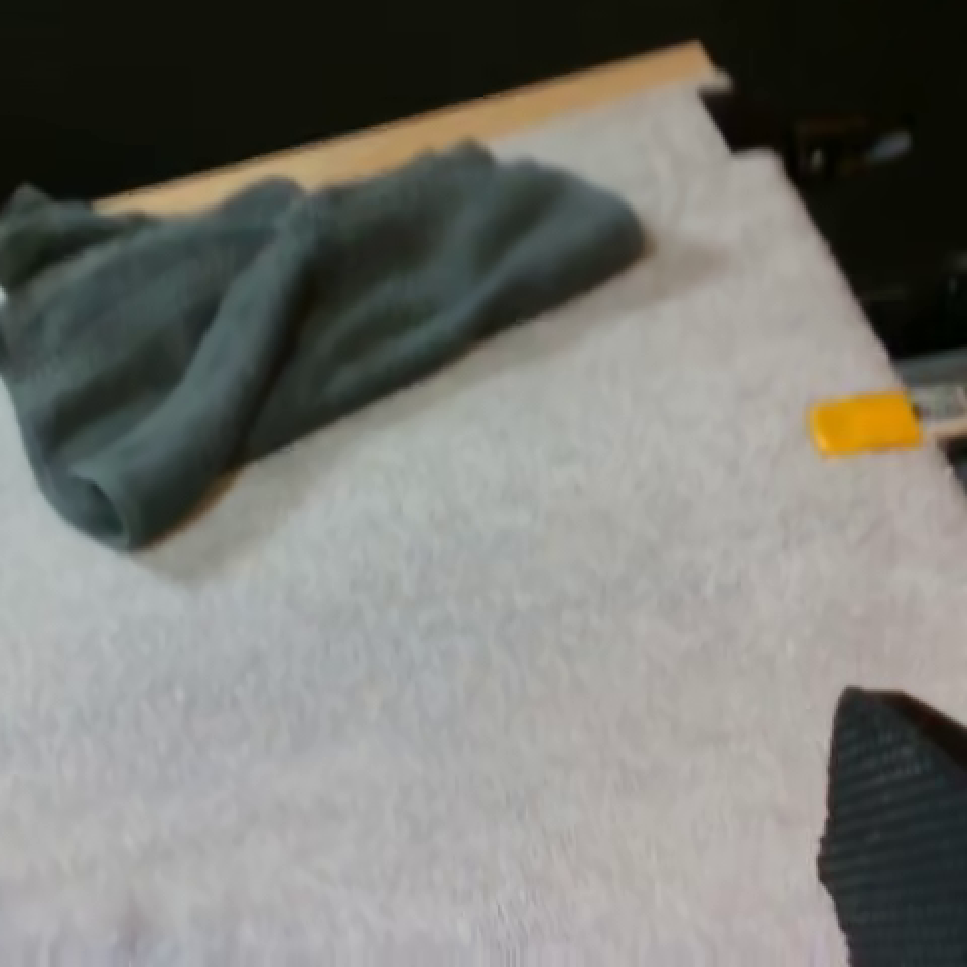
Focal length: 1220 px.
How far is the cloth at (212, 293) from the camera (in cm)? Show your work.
Real span ≈ 20.9 cm
Opposite edges: (14, 407), (470, 145)
Span in pixels = √((470 − 14)² + (407 − 145)²) = 526 px
Distance = focal length × real span / span in pixels = 1220 × 20.9 / 526 = 48.5 cm
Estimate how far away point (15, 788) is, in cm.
38.7
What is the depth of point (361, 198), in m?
0.48
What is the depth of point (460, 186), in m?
0.48
